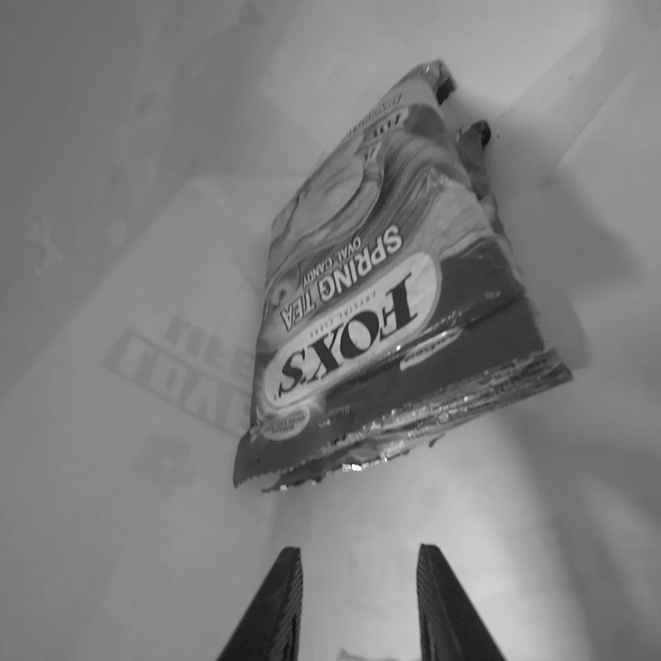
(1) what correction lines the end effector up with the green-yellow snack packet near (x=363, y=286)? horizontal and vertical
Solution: 0.4 cm right / 4.0 cm up
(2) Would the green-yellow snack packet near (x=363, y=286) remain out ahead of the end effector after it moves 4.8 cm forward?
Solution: yes
